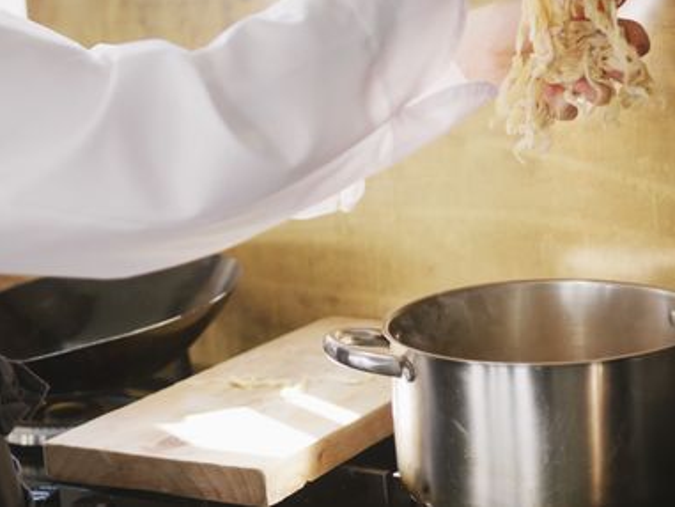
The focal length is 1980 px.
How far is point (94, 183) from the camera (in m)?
1.191
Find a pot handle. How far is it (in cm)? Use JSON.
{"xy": [362, 358], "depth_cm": 146.0}
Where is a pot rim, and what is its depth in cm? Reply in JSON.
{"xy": [551, 364], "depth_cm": 138.0}
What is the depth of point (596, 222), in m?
1.739
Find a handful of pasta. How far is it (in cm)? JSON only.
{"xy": [571, 59], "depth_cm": 146.1}
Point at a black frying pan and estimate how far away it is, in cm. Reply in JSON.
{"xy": [107, 323], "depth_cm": 193.4}
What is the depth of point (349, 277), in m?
1.921
